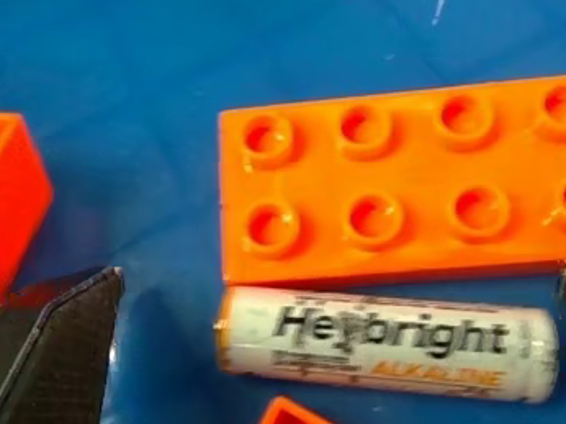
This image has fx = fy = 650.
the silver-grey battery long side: 5 centimetres
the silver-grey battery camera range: 9 centimetres
